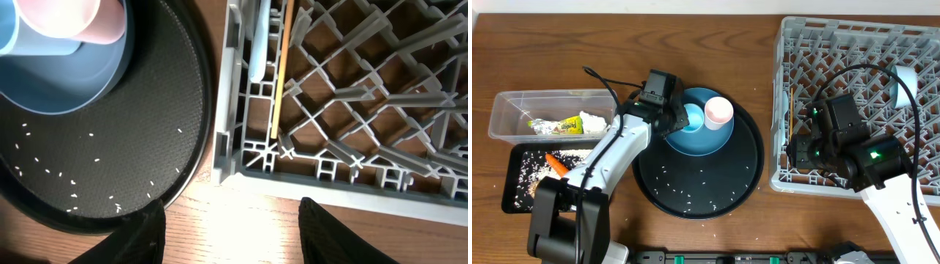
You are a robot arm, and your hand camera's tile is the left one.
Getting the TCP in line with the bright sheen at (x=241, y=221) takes 1.1 cm right and 15.6 cm down.
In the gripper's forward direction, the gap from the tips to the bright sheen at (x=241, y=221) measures 15.3 cm.
